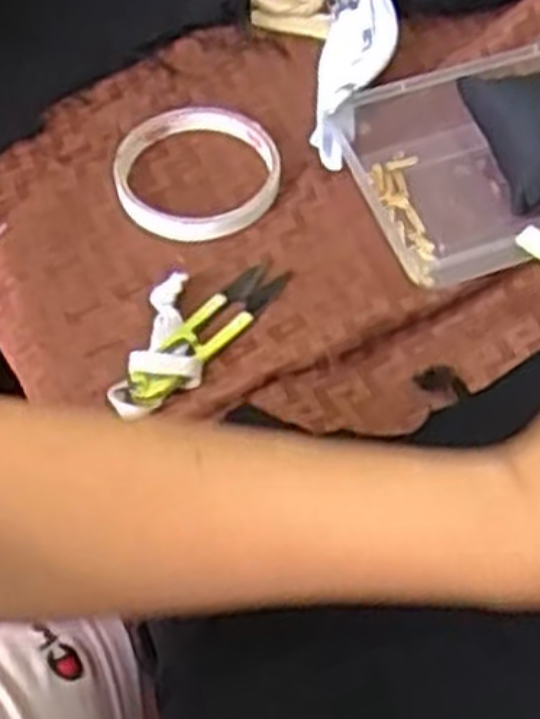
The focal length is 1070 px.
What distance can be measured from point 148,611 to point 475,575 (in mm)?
113

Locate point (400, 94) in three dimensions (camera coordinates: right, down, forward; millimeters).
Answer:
(71, -143, 575)

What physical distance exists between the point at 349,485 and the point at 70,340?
0.207 metres

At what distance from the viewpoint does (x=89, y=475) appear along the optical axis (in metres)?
0.343

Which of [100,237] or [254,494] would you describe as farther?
[100,237]

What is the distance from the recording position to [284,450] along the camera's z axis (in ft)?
1.211

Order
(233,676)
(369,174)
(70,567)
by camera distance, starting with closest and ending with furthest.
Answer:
(70,567)
(233,676)
(369,174)

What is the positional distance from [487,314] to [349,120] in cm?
12.7

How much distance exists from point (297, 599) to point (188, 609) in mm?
37

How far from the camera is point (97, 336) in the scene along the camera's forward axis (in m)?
0.521

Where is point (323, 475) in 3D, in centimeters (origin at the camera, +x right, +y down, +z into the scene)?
(1.8, 3.9, 36.2)

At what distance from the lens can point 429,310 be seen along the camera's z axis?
531 millimetres

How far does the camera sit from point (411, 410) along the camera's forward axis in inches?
20.25

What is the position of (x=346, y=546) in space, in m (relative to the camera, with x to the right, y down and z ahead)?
(0.026, 0.063, 0.361)

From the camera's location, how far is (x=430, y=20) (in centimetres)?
63.7

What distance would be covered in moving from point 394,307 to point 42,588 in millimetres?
242

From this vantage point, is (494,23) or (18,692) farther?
(494,23)

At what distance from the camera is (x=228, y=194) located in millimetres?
566

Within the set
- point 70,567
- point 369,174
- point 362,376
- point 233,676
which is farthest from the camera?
point 369,174

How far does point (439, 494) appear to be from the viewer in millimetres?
370

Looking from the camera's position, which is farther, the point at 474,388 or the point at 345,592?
the point at 474,388

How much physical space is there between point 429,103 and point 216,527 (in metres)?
0.319

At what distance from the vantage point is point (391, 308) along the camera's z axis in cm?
52.5
